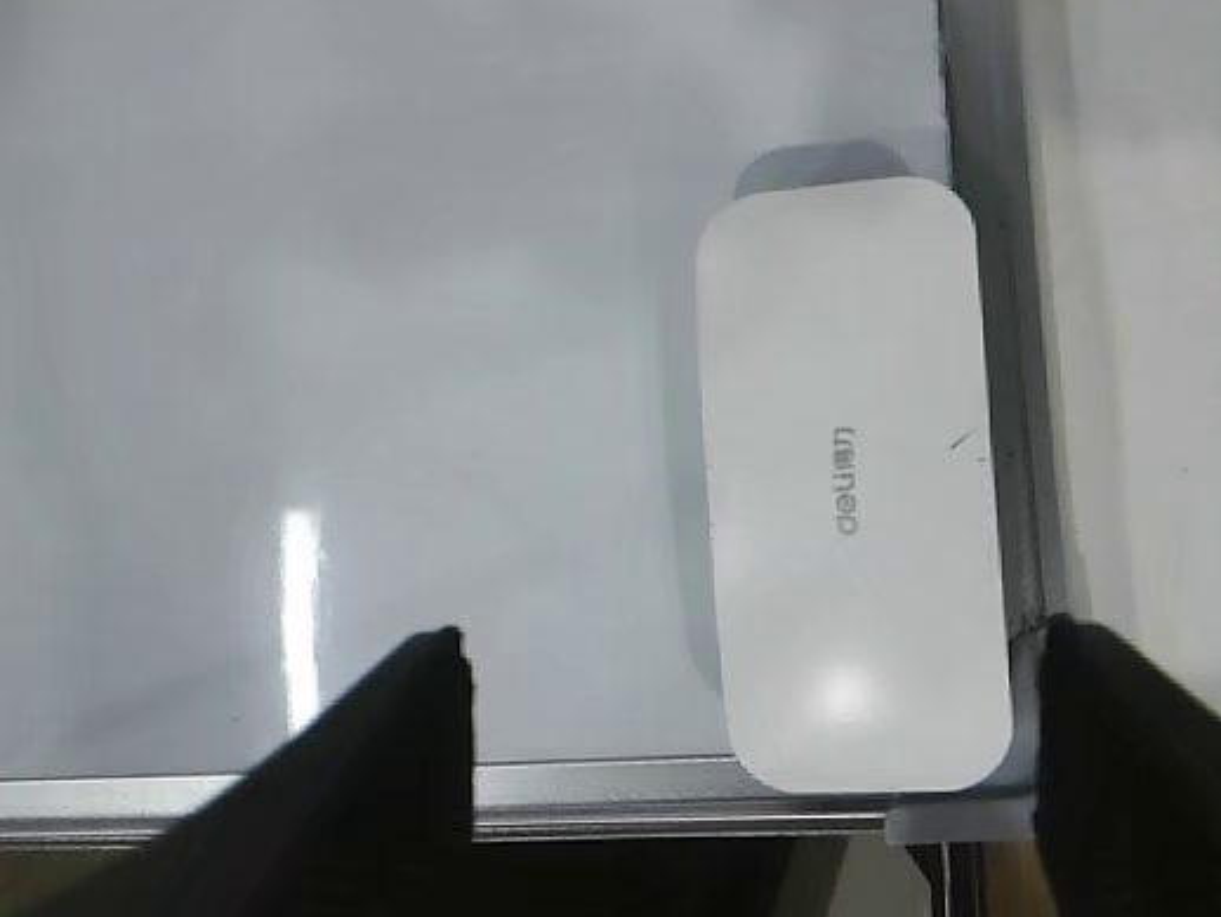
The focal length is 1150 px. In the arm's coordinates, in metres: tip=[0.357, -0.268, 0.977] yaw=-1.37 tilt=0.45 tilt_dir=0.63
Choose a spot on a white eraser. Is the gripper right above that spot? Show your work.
White eraser: pixel (854, 524)
Going straight down, the gripper lands at: (855, 562)
Gap right in the picture ≈ -0.001 m
Gap up in the picture ≈ 0.007 m
Picture right, in the arm's axes = (cos(yaw), sin(yaw)) = (cos(-1.37), sin(-1.37)) = (0.199, -0.980)
Picture up, in the arm's axes = (-sin(yaw), cos(yaw)) = (0.980, 0.199)
Move = gap right × picture right + gap up × picture up = -0.001 × (0.199, -0.980) + 0.007 × (0.980, 0.199) = (0.007, 0.002) m
Target = tip + move = (0.357, -0.268) + (0.007, 0.002) = (0.364, -0.266) m
Length of the move = √(0.007² + 0.002²) = 0.007 m
Lined up (within 0.02 m)? 0.007 < 0.02, so yes
